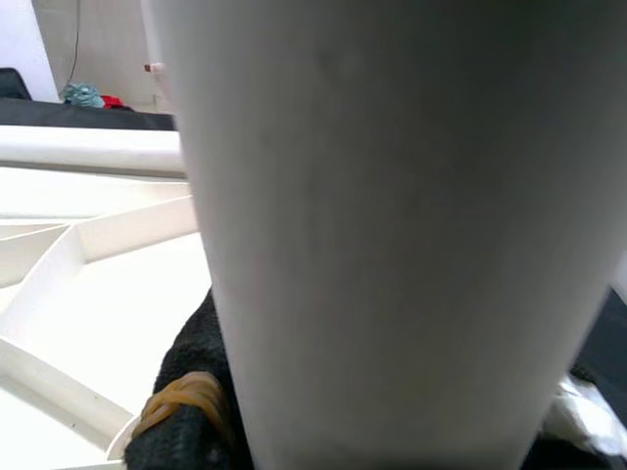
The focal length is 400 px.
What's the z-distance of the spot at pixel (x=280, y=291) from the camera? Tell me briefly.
Looks like 0.053 metres.
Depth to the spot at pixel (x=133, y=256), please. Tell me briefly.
Its depth is about 0.291 metres.
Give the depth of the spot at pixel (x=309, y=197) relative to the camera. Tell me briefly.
It's roughly 0.046 metres from the lens.
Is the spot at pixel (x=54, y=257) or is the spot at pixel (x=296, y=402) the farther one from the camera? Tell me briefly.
The spot at pixel (x=54, y=257) is further away.
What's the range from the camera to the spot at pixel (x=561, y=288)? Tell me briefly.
Its depth is about 0.051 metres.
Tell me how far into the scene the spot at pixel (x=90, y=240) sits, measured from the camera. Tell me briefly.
It's about 0.281 metres away.
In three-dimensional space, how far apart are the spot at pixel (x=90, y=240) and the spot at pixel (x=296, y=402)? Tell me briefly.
Approximately 0.269 metres.
